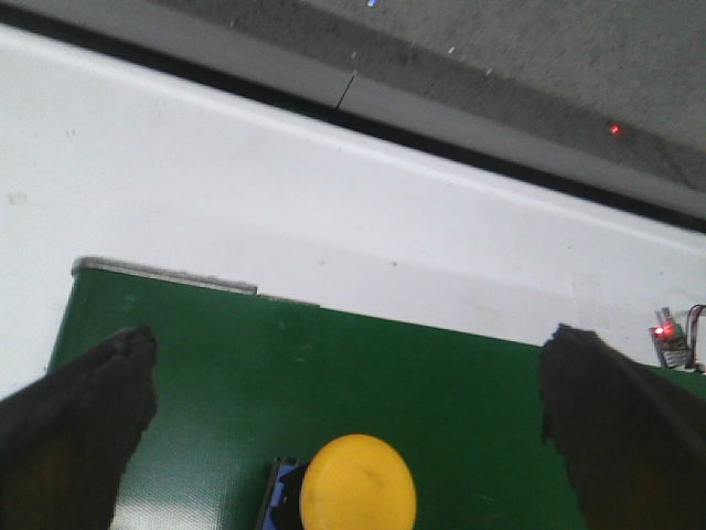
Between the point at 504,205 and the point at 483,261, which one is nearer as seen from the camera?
the point at 483,261

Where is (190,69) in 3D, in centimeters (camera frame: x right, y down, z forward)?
(-11.5, -12.1, 38.4)

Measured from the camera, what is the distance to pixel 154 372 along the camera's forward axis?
227 mm

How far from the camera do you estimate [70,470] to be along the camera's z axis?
0.071 meters

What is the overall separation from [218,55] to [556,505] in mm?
336

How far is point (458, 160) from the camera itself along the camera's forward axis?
1.495 feet

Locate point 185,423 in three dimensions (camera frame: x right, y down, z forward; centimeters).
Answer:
(-6.9, 7.5, 22.3)

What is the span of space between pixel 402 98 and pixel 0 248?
269 millimetres

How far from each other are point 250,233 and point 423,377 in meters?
0.145

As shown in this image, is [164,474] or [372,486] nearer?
[372,486]

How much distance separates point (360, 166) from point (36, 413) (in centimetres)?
35.1

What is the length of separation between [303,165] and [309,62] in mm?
70

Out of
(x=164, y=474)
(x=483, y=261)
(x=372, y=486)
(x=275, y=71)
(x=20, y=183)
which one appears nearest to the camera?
(x=372, y=486)

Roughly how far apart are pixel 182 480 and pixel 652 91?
0.424 m

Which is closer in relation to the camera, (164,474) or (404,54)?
(164,474)

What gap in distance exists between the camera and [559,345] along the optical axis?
0.097 meters

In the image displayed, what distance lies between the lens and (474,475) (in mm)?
259

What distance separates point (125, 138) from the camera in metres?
0.343

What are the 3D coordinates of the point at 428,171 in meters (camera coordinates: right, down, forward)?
(0.060, -0.055, 0.431)

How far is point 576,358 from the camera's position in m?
0.091

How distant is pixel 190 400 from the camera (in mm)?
227

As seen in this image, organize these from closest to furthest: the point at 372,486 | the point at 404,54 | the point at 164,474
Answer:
the point at 372,486 < the point at 164,474 < the point at 404,54

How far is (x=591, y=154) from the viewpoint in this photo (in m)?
0.423
